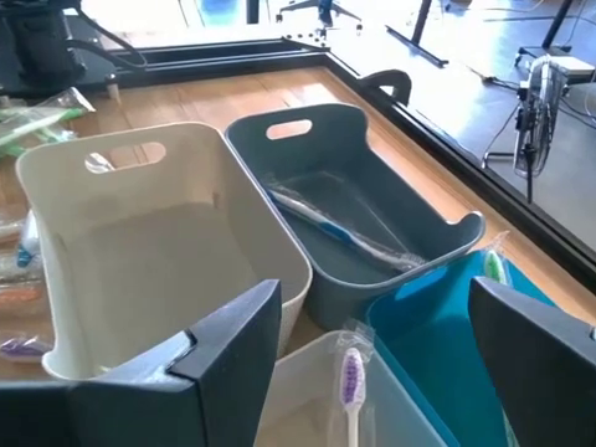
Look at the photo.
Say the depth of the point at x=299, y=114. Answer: about 380mm
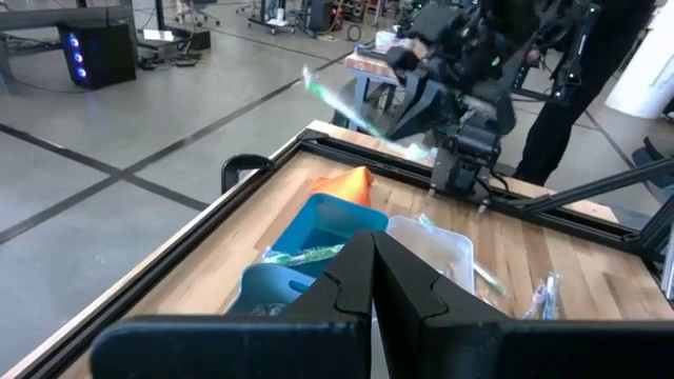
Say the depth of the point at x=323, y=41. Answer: about 5658mm
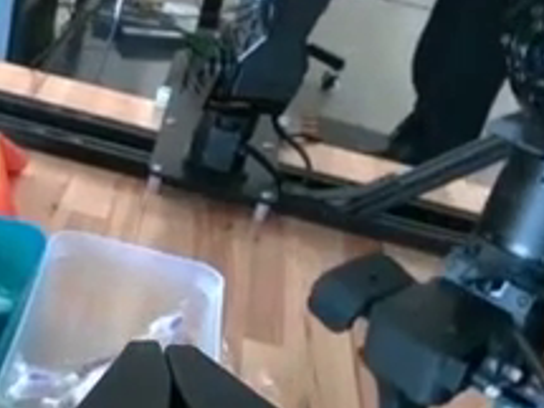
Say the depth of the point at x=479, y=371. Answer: about 416mm
